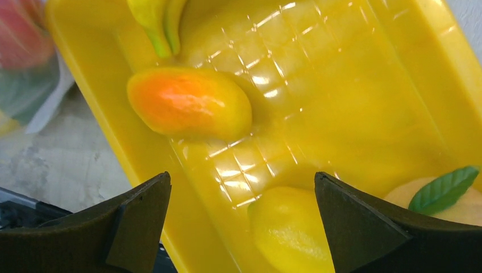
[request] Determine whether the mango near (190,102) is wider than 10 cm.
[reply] no
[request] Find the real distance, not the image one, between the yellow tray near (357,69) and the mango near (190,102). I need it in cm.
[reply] 13.5 cm
